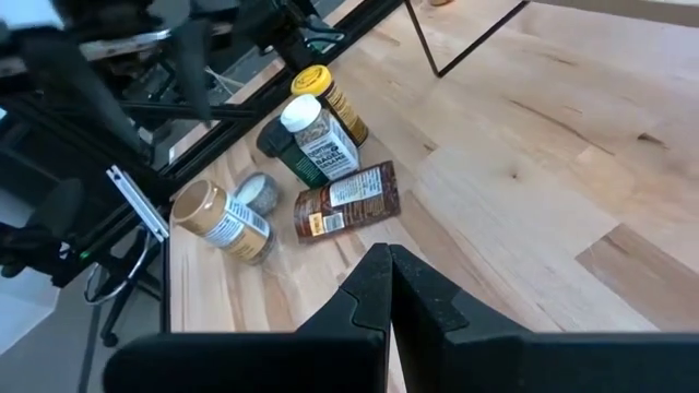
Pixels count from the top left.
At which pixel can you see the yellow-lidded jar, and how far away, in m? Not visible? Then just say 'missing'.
(315, 88), 0.390 meters
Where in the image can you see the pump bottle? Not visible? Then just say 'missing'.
missing
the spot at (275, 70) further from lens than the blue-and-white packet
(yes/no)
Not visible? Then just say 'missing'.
missing
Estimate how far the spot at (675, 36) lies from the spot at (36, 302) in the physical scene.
~3.183 meters
